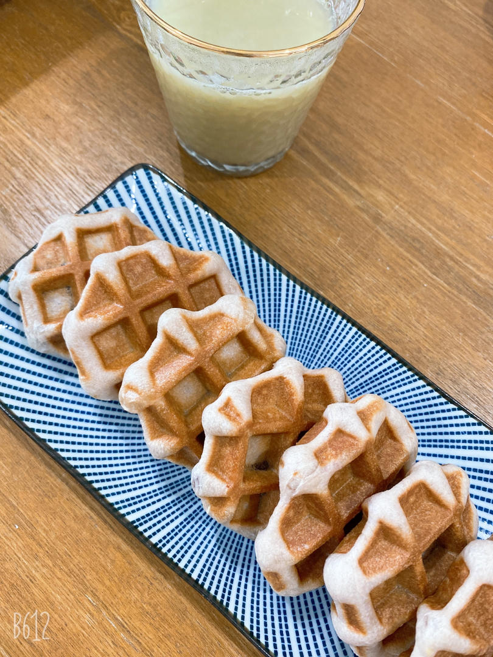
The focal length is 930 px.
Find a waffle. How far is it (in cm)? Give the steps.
Location: (330, 487)
Edges: (269, 582), (385, 403)
Size in pixels = √((385 − 269)² + (582 − 403)²) = 213 px
Physical size ≈ 7.3 cm
Depth = focal length × physical size / size in pixels = 930 × 7.3 / 213 = 31.9 cm
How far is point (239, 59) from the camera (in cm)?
34.0
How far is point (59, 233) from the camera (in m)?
0.367
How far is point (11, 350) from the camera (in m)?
0.371
